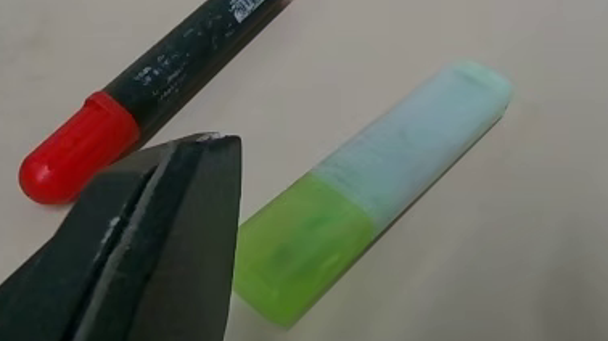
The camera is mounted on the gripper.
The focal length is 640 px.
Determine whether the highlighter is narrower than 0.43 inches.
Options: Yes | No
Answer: No
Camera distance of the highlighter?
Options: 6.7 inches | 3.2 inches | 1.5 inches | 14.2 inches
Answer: 6.7 inches
